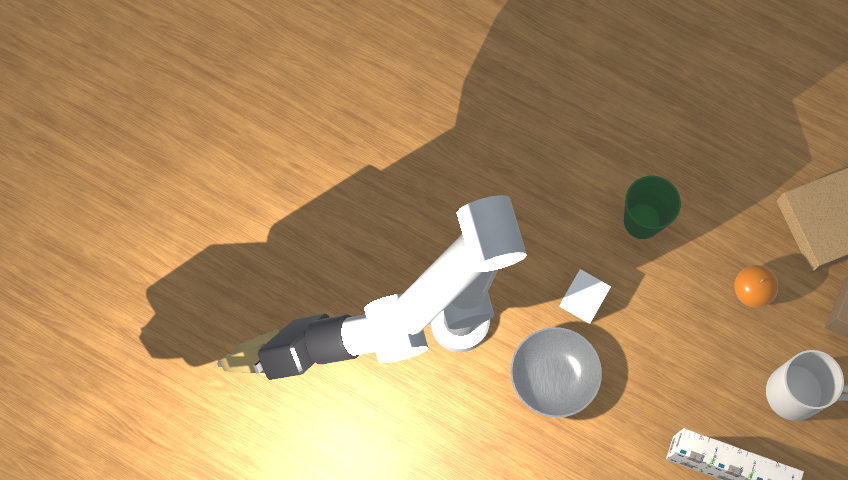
Q1. Depth to the bowl at 556,372, please. Give it in meters. Leave out the unit.
A1. 2.26

Q2. Depth to the block at 585,296, please. Give it in meters. Leave out the unit.
A2. 2.24

Q3. Depth to the cup at 650,206, please. Give it in meters. Leave out the unit.
A3. 2.34

Q4. Depth to the box at 725,459, please. Give it in meters. Leave out the unit.
A4. 2.14

Q5. Depth to pixel 390,259, please. Give it in meters. Leave out the unit.
A5. 2.31

Q6. Depth to pixel 831,193, please. Give it in meters. Leave out the unit.
A6. 2.30

Q7. Report the point-to-point distance between the block at 585,296 and the bowl at 556,372. Give it in meters. Leave out the unit.
A7. 0.13

